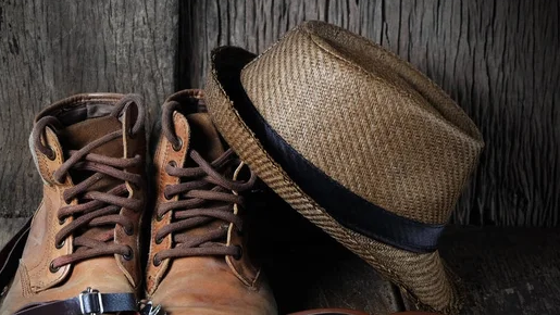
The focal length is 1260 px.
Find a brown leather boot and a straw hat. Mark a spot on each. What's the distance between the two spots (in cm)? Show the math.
Brown leather boot: at (204, 262), depth ≈ 96.4 cm
Straw hat: at (352, 146), depth ≈ 93.8 cm
Gap in the image plane ≈ 14.1 cm
Depth gap = 96.4 - 93.8 = 2.6 cm
Straight-line distance = √(gap in the image plane² + depth gap²) = √(14.1² + 2.6²) = 14.3 cm
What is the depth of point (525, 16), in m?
1.118
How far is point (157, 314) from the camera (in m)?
0.912
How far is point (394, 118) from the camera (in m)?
0.932
